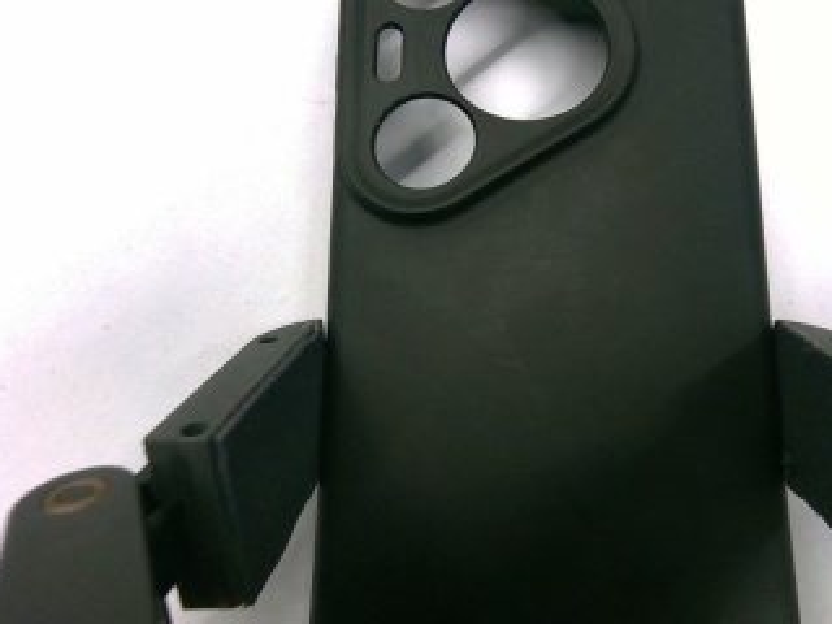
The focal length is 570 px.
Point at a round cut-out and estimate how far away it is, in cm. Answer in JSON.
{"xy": [529, 45], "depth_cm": 10.7}
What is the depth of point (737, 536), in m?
0.083
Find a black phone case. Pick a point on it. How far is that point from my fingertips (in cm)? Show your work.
Where the fingertips would meet: pixel (547, 349), depth ≈ 11.4 cm
Black phone case: pixel (549, 490), depth ≈ 8.4 cm
Ahead = object depth − fingertip depth = 8.4 − 11.4 = -3.0 cm
Right of the fingertips ≈ -0.2 cm
Down from the fingertips ≈ 1.9 cm
Straight-line distance = √(ahead² + right² + down²) = √((-3.0)² + (-0.2)² + 1.9²) = 3.6 cm
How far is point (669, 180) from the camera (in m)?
0.089
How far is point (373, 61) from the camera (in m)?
0.093
